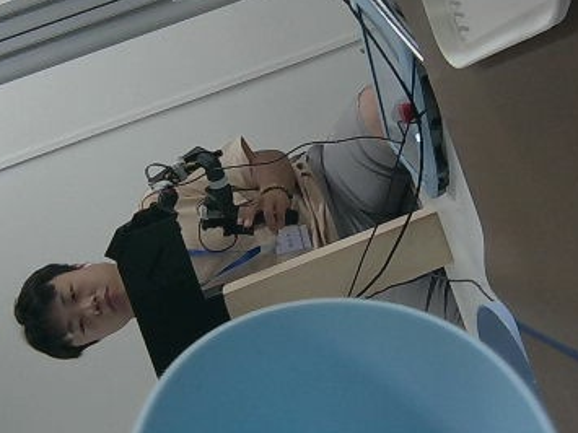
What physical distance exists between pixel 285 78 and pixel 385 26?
155.5 centimetres

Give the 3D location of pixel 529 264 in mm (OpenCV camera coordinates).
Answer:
(195, 39, 617)

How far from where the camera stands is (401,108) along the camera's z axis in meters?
1.080

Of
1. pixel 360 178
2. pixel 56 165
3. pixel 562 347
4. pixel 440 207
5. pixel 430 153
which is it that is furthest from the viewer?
pixel 56 165

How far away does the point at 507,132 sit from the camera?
55.8 cm

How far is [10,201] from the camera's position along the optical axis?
2586 mm

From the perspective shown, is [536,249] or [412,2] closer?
[536,249]

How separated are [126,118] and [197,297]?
1.441 m

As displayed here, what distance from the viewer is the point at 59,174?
2593 millimetres

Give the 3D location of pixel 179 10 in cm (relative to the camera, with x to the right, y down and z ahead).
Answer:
(-9.7, -18.2, 66.1)

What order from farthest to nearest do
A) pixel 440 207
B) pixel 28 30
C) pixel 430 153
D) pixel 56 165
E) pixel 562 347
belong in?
1. pixel 56 165
2. pixel 440 207
3. pixel 430 153
4. pixel 28 30
5. pixel 562 347

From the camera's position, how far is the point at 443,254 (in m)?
1.308

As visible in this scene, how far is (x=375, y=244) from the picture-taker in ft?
4.285

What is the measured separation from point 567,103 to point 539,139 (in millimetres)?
58

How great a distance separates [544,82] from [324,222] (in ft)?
4.142

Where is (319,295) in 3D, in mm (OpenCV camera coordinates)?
(53, 136, 1317)

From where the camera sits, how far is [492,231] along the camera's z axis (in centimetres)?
68.3

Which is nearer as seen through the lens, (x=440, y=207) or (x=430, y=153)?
(x=430, y=153)

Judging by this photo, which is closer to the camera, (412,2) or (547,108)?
(547,108)

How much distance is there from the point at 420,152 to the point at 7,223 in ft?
6.198

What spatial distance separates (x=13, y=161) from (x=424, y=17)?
87.10 inches

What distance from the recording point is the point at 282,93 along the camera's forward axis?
103.51 inches

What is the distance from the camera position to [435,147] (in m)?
1.097
